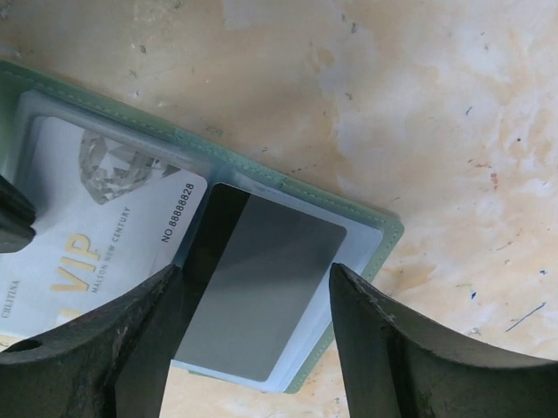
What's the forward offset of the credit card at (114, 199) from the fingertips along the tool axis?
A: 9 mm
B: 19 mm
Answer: A
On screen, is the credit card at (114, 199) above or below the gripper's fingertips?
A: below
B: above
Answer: B
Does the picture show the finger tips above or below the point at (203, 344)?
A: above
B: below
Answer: A
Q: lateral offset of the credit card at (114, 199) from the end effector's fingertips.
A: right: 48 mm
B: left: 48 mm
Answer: B
